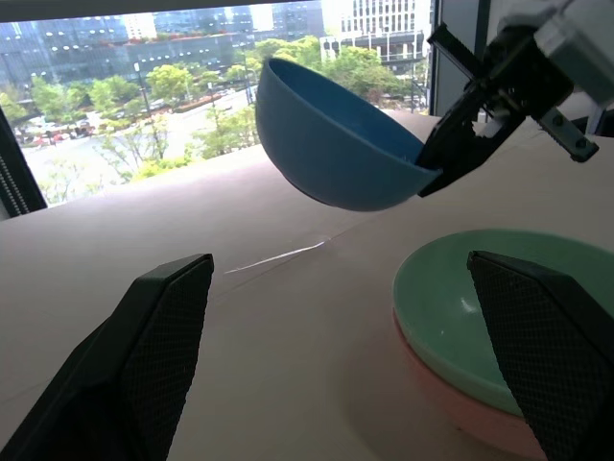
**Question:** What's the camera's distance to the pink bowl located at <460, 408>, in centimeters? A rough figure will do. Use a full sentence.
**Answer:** The z-distance from the camera to the pink bowl located at <460, 408> is 17cm.

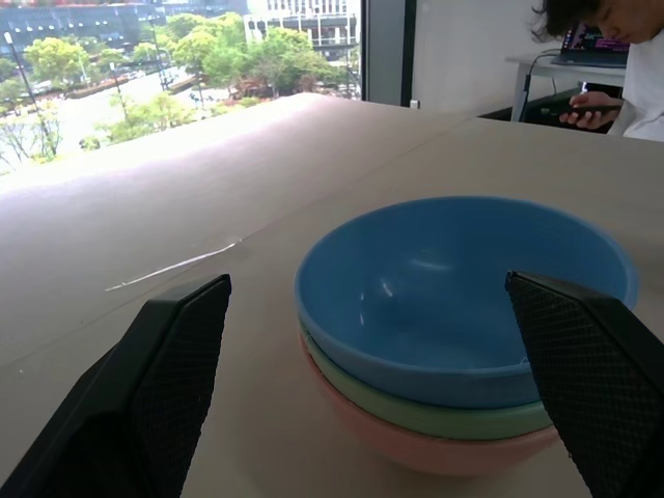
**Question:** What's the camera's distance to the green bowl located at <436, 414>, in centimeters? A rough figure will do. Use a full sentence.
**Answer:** The z-distance from the camera to the green bowl located at <436, 414> is 13cm.

